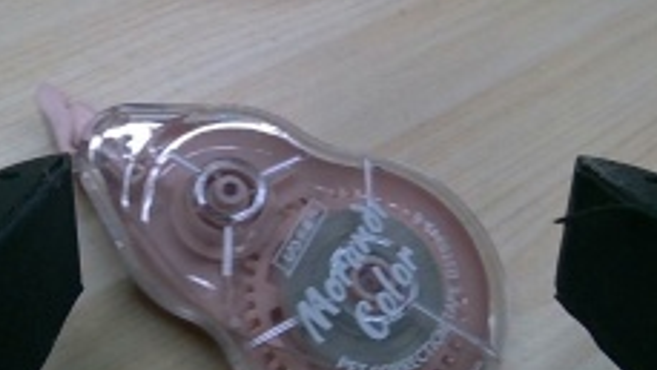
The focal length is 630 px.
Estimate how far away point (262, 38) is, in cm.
14.4
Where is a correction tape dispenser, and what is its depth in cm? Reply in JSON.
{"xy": [302, 279], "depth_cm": 10.9}
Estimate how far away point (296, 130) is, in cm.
12.4
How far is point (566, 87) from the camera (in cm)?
15.1
